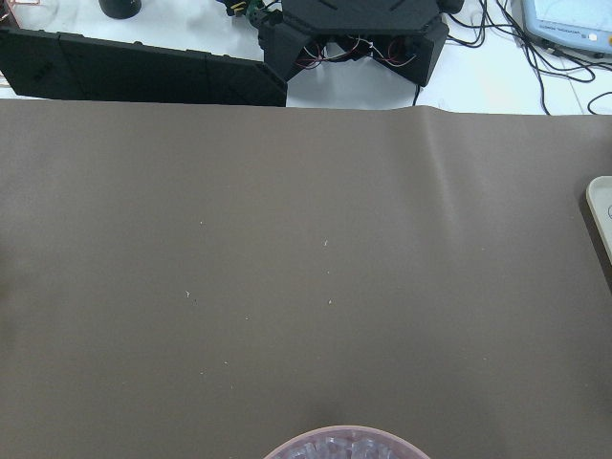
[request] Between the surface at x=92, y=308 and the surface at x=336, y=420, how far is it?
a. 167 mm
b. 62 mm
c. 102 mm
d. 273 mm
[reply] d.
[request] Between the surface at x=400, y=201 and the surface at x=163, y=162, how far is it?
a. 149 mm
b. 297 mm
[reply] b.
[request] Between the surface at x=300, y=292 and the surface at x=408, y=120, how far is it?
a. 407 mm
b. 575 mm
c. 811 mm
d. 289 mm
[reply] d.
